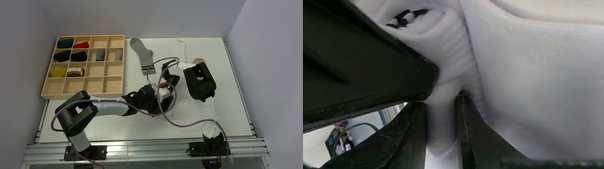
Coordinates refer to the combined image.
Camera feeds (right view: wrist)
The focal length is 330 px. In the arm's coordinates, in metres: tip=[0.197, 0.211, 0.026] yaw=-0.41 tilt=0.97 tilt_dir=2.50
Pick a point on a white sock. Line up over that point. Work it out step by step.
White sock: at (557, 69)
Spot straight below the gripper: (477, 82)
Offset right in the picture ≈ 0.040 m
Offset up in the picture ≈ 0.036 m
Picture right, in the arm's axes = (cos(yaw), sin(yaw)) = (cos(-0.41), sin(-0.41)) = (0.917, -0.399)
Picture up, in the arm's axes = (-sin(yaw), cos(yaw)) = (0.399, 0.917)
Move = offset right × picture right + offset up × picture up = 0.040 × (0.917, -0.399) + 0.036 × (0.399, 0.917) = (0.051, 0.017) m
New position = tip + move = (0.197, 0.211) + (0.051, 0.017) = (0.248, 0.228) m
Distance to move = √(0.051² + 0.017²) = 0.054 m
Lined up before the move (within 0.02 m)? 0.054 ≥ 0.02, so no
